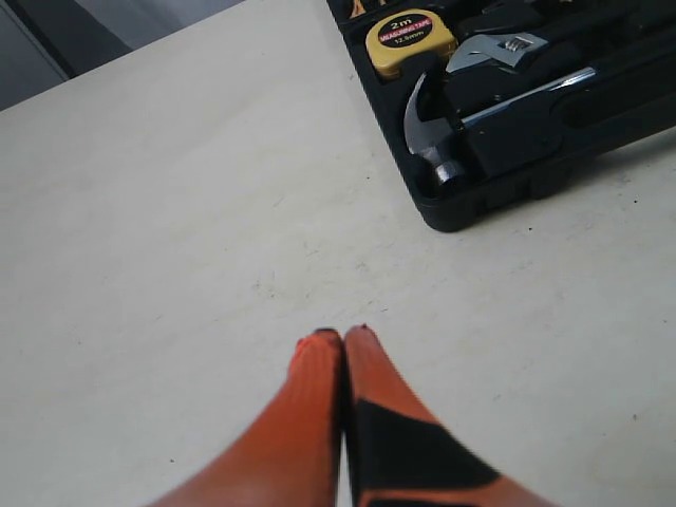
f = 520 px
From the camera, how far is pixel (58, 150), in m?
0.512 meters
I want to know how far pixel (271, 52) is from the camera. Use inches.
19.8 inches
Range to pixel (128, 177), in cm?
44.2 centimeters
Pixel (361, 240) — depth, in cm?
31.5 centimeters
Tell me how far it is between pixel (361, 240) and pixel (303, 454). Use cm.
24.8 centimeters
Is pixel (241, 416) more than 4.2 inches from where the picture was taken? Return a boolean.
true
